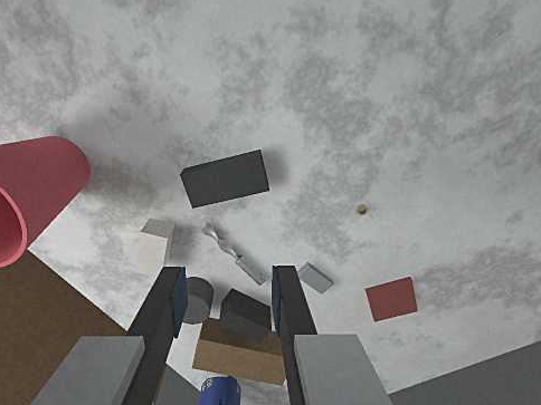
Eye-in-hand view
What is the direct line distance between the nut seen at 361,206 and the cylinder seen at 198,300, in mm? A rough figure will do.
Roughly 195 millimetres.
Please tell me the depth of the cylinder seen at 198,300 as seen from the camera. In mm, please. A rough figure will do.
317 millimetres, roughly.
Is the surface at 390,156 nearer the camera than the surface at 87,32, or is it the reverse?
The surface at 87,32 is closest.
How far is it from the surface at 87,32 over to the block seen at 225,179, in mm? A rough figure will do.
Estimated: 157 millimetres.
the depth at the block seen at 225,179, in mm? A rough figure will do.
Its depth is about 277 millimetres.
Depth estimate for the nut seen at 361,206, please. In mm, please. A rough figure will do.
312 millimetres from the camera.
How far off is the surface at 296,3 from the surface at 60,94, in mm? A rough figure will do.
My estimate is 208 millimetres.
